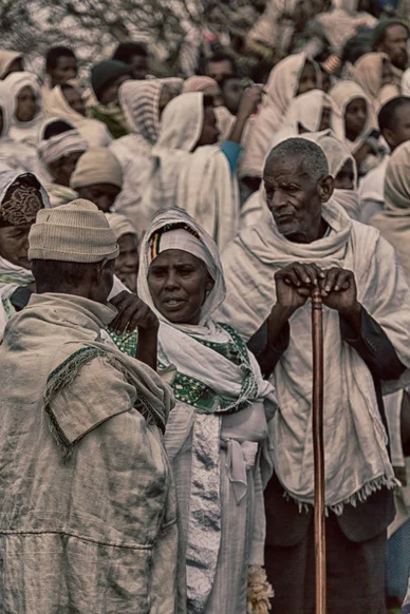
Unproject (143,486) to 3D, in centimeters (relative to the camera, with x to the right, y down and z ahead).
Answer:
(-19, 54, 473)

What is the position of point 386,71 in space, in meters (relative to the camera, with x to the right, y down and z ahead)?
(1.54, -2.01, 13.35)

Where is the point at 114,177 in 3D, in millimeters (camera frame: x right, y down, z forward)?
(-550, -787, 9554)

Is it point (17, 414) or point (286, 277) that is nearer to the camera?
point (17, 414)

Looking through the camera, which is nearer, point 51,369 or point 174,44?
point 51,369

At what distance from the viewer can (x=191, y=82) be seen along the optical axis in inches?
484

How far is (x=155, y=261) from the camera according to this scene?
6605mm

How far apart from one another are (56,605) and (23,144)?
6.89 meters

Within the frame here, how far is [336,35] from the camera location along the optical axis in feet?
55.1

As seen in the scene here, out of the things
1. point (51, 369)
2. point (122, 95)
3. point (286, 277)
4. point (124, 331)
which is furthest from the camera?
point (122, 95)

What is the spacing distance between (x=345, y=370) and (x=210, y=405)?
90cm

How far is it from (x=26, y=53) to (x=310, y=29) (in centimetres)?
357

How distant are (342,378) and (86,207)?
2.23 m

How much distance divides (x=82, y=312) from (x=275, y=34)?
40.7 feet

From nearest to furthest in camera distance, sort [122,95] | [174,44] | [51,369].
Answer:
[51,369]
[122,95]
[174,44]

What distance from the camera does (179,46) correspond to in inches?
690

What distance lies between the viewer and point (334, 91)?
489 inches

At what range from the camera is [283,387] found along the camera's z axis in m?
7.04

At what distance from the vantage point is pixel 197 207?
1002 cm

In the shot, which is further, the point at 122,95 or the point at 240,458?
the point at 122,95

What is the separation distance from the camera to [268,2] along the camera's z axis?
700 inches

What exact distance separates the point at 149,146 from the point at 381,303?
180 inches

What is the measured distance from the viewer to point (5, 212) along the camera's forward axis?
270 inches
